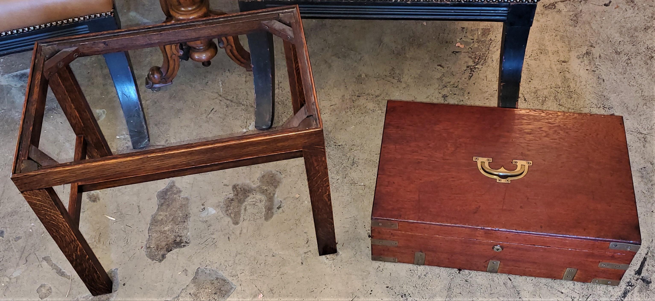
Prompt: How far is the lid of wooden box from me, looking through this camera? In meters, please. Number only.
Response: 1.63

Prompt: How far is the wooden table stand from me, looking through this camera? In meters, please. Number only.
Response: 1.41

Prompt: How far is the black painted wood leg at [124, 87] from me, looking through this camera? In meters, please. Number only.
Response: 1.83

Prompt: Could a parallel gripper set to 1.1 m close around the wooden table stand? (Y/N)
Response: Y

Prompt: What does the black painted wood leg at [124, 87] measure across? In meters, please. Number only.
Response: 0.04

